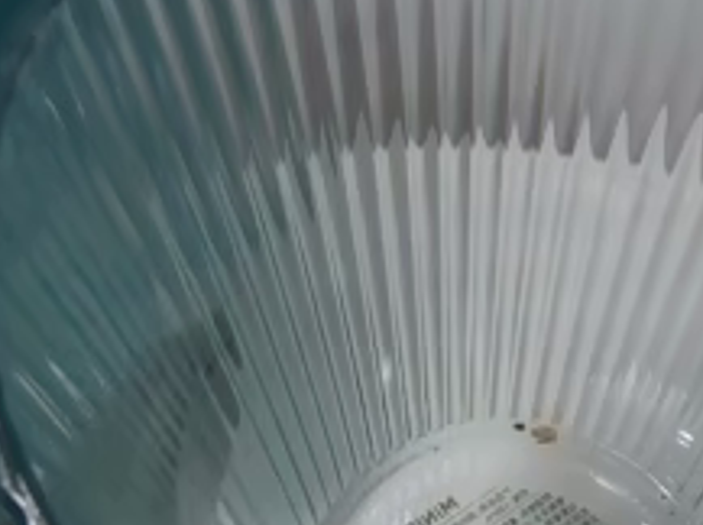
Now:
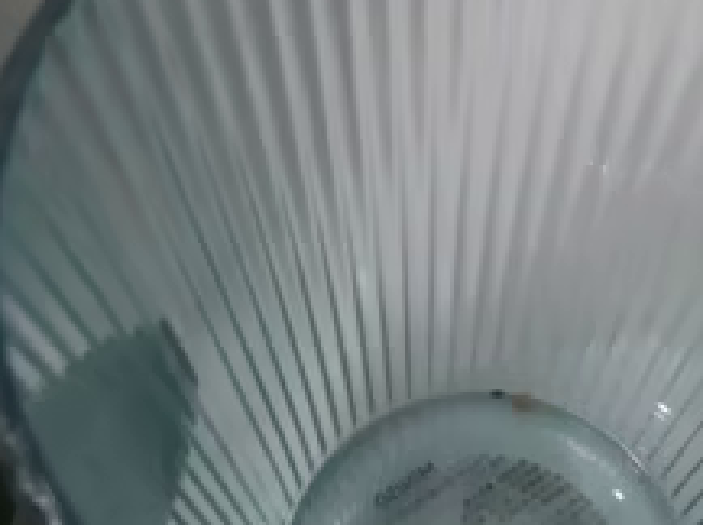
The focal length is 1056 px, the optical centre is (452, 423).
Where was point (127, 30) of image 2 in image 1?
on the gripper
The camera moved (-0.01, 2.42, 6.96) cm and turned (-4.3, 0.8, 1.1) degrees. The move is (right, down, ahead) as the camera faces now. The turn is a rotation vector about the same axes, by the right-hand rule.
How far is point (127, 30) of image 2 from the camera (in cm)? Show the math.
Same point in image 1: it moves with the camera, so can't triangulate
Estimated depth ≈ 10.0 cm
